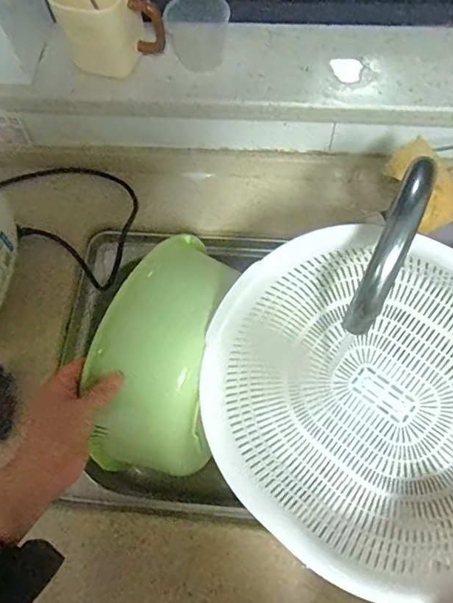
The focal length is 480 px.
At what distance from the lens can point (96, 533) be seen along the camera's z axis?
54.3 cm

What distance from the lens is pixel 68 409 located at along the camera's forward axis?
0.449 meters

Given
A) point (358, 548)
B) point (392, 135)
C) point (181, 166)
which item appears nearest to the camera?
point (358, 548)

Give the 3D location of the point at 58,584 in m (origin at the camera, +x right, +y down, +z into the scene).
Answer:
(-0.181, 0.304, 0.526)

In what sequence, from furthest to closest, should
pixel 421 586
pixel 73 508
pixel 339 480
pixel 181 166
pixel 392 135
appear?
pixel 181 166 > pixel 392 135 > pixel 73 508 > pixel 339 480 > pixel 421 586

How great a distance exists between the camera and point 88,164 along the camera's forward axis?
28.11 inches

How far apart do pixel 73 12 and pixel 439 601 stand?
66.7 centimetres

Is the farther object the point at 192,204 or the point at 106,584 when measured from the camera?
the point at 192,204

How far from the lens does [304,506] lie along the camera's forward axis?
1.536 ft

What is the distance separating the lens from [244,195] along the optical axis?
0.683m

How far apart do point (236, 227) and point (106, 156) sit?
217 millimetres

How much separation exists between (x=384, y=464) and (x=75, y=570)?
35.0 cm

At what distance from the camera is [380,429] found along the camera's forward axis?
0.495 meters

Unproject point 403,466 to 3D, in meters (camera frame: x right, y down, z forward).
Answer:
(0.176, 0.163, 0.481)

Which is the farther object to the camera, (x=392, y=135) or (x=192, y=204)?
(x=192, y=204)

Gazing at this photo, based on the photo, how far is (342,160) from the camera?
0.665 metres

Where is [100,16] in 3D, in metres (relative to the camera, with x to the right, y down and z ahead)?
(-0.142, -0.321, 0.540)

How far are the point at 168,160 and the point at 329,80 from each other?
25.1 centimetres

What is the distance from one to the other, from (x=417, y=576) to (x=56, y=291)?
529mm

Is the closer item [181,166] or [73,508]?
[73,508]

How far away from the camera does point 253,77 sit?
0.584m

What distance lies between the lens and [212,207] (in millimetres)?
694

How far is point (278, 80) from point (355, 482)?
46.6cm
